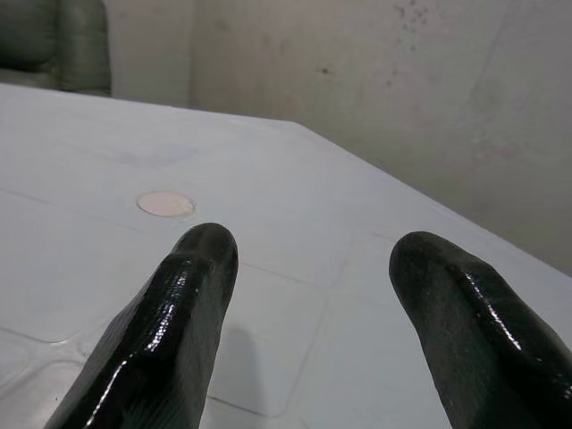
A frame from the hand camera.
The camera is separated from pixel [117, 266] by 243mm.
The camera is separated from pixel [100, 161] by 397mm.
The camera is separated from pixel [432, 365] by 82mm.
The camera is separated from pixel [181, 170] by 428mm.
The camera is separated from pixel [422, 337] by 88mm.
The camera is separated from pixel [80, 385] by 56mm.
